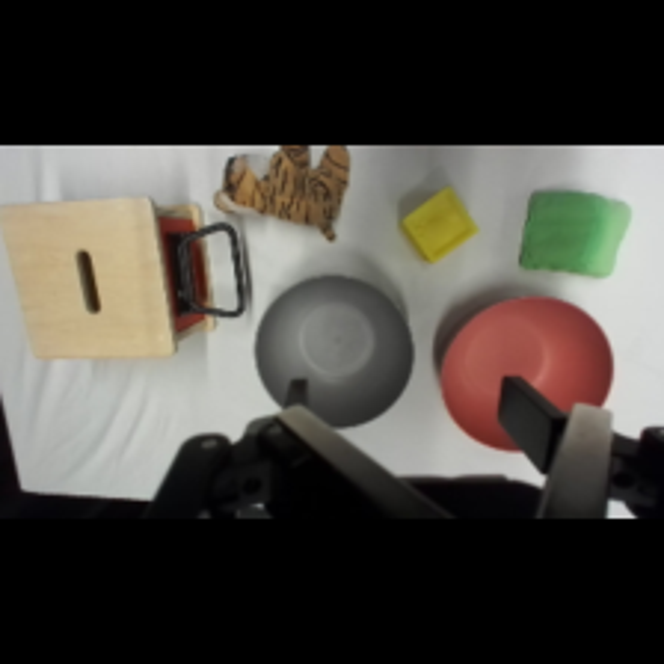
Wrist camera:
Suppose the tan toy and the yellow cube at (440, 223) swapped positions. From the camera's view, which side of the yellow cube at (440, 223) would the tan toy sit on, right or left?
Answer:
Right
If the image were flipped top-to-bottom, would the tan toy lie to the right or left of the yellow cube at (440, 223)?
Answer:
Left
